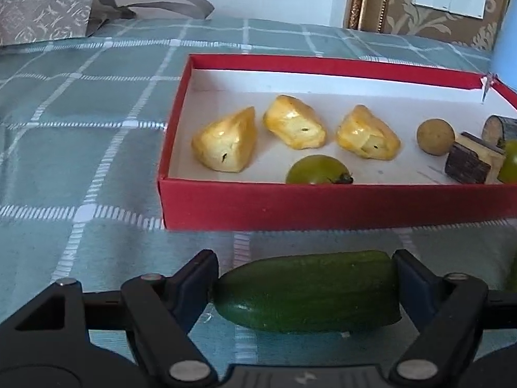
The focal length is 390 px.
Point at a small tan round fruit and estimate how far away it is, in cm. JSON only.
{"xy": [433, 135], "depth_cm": 28.6}
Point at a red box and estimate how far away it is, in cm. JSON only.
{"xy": [200, 199], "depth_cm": 18.2}
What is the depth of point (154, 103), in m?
0.315
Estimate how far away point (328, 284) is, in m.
0.130
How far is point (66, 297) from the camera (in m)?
0.080
